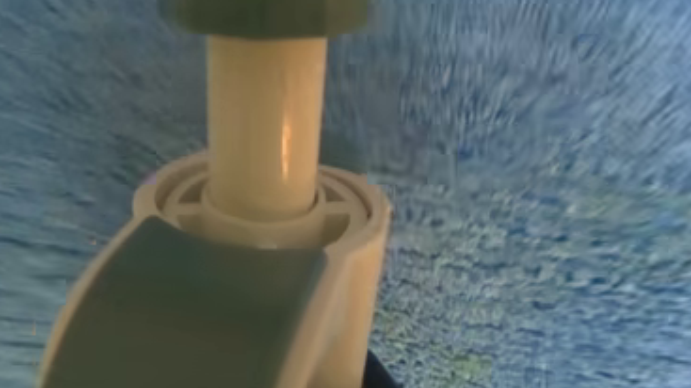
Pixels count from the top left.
- please estimate depth for pixel (264,370)
Measure in inches.
= 2.6
- In this picture, how far from the camera is pixel (682,287)? Measure in inches.
= 5.0
- How much more depth does pixel (441,315) have than pixel (245,194)? Measure in inches.
= 2.0
- i need the depth for pixel (243,59)
Measure in inches.
= 2.8
- What's the spatial distance between pixel (313,317) and pixel (264,370)? Measure in inches.
= 0.4
- How distant is pixel (682,287) from pixel (245,194)? Measure in inches.
= 3.6
- What depth does the camera see pixel (473,366) at? Measure in inches.
= 5.4
